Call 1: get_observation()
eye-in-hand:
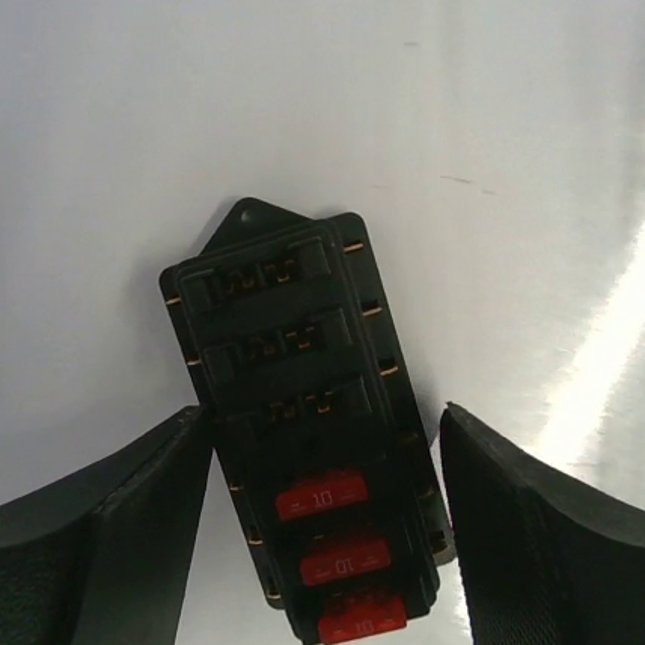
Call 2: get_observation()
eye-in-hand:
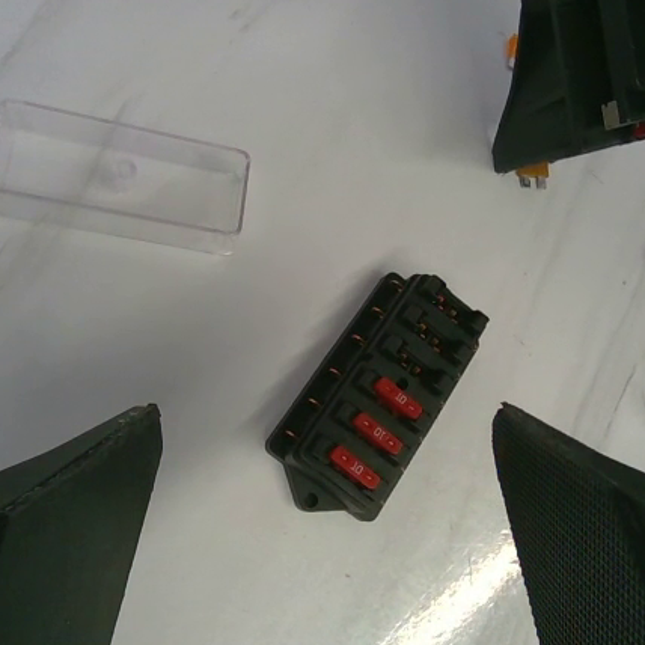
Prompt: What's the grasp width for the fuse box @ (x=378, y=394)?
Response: Somewhere near 4.9 centimetres.

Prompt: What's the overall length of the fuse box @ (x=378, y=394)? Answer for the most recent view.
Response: It comes to about 10.4 centimetres.

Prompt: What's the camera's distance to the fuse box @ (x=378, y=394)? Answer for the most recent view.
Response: Roughly 21.7 centimetres from the viewpoint.

